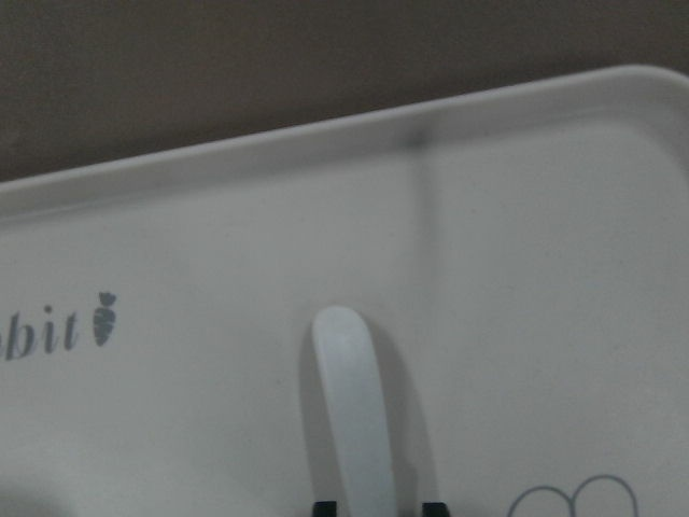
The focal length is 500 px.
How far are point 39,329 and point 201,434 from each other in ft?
0.204

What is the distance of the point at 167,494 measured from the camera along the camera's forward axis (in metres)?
0.164

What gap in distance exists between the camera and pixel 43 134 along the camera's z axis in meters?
0.156

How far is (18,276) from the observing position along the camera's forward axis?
6.26 inches

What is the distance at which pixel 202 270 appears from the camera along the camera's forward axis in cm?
15.7

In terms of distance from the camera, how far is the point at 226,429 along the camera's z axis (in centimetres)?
16.2

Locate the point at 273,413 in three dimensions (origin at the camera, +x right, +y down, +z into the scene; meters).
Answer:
(-0.023, 0.049, 0.161)

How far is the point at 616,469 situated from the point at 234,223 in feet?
0.472

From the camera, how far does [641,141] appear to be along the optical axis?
150mm

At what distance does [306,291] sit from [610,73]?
0.356 ft

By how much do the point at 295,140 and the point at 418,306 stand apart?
0.206ft

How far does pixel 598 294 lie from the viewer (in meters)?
0.155

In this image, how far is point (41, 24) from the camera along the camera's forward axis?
15.3 cm

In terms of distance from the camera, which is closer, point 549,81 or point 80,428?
point 549,81

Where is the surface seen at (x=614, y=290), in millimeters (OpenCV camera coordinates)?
(83, 9, 154)

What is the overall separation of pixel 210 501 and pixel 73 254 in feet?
0.299

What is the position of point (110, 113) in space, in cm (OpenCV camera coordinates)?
(-7.3, -4.6, 15.5)

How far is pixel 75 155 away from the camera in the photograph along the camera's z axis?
157mm

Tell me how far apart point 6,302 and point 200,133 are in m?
0.083
